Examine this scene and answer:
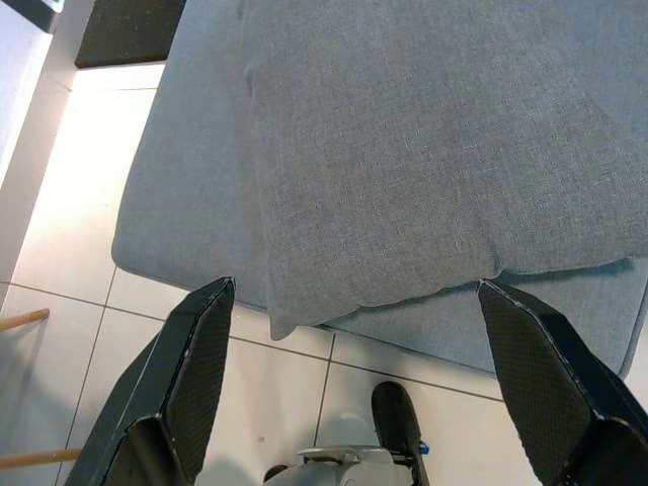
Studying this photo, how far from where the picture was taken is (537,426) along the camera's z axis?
0.282 feet

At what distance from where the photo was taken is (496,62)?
232 mm

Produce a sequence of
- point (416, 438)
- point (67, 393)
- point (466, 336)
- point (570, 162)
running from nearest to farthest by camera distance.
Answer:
point (570, 162)
point (466, 336)
point (416, 438)
point (67, 393)

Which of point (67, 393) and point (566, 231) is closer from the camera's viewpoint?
point (566, 231)

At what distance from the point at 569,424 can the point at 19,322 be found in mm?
1251

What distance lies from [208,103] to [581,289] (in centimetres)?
41.2

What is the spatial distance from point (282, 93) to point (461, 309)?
0.22 metres

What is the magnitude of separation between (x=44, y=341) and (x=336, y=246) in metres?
1.08

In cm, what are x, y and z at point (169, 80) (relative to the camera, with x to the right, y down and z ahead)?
(-19.3, -19.9, 50.5)

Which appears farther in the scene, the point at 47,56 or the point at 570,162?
the point at 47,56

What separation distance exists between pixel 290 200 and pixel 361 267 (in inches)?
2.47

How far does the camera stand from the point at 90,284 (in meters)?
0.98

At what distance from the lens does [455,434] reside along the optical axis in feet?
2.08

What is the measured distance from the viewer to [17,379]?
1.02m

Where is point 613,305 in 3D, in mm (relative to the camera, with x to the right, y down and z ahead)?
(207, 46, 291)

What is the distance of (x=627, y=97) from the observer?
0.24 metres

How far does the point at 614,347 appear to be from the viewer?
0.940 feet

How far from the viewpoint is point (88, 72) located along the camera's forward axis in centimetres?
118.6

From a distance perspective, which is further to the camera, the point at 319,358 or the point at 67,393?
the point at 67,393

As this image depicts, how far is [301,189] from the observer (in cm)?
25.8

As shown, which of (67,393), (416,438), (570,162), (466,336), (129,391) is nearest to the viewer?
(129,391)

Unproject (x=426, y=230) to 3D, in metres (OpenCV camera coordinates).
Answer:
(0.058, -0.006, 0.234)

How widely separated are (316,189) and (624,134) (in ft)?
0.55
